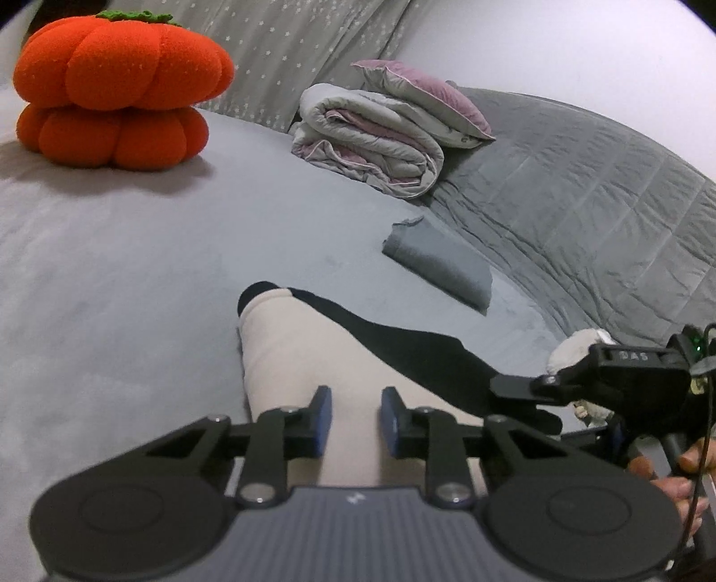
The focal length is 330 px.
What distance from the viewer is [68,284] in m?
0.181

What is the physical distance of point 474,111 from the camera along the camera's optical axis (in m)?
0.990

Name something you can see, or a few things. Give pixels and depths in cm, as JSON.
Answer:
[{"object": "cream-and-black garment", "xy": [313, 358], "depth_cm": 16.9}, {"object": "grey bed", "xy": [112, 269], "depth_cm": 21.9}, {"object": "orange pumpkin cushion", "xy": [121, 90], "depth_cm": 25.4}, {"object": "folded grey cloth", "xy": [441, 264], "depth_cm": 53.0}, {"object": "rolled quilt", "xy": [367, 139], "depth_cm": 96.1}]

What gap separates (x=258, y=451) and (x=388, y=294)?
0.364 m

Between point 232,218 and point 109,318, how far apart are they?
0.811ft

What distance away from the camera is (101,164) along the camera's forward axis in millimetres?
338

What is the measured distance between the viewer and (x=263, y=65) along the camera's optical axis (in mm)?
1749

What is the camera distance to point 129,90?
0.263 metres

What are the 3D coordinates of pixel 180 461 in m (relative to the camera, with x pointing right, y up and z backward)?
(-0.041, -0.034, -0.066)

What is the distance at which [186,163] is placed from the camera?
49.1cm

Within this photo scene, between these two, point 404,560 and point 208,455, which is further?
point 208,455

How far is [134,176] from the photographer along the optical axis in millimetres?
366

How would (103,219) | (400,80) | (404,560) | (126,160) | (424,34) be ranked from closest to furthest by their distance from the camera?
(404,560) < (103,219) < (126,160) < (400,80) < (424,34)

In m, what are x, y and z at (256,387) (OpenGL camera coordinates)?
(-0.050, -0.036, -0.164)

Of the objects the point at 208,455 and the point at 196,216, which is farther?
the point at 196,216

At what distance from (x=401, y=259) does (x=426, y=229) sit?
120mm

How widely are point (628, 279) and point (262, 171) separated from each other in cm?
86.5

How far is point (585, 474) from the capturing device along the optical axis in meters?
0.055
